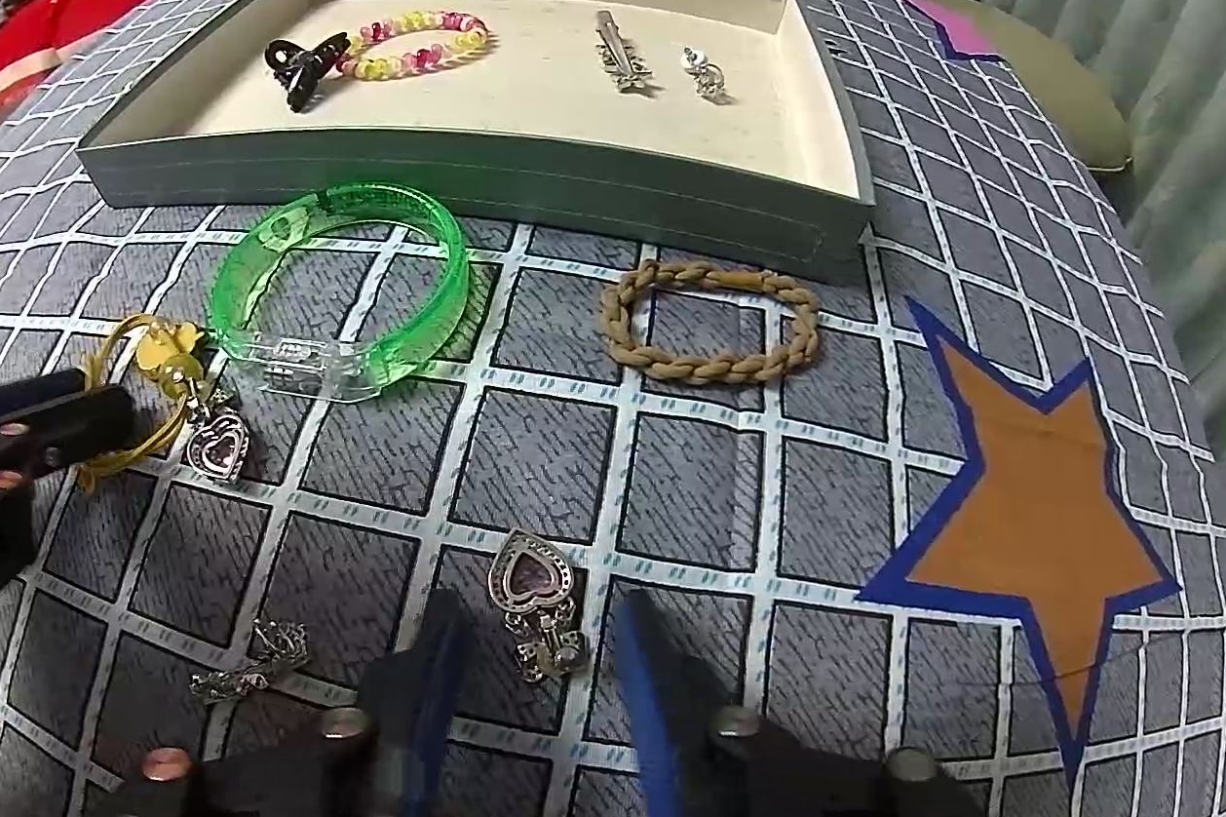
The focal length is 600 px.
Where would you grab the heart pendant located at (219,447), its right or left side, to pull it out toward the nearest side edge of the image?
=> left
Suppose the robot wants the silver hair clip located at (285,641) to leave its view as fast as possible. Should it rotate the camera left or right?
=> right
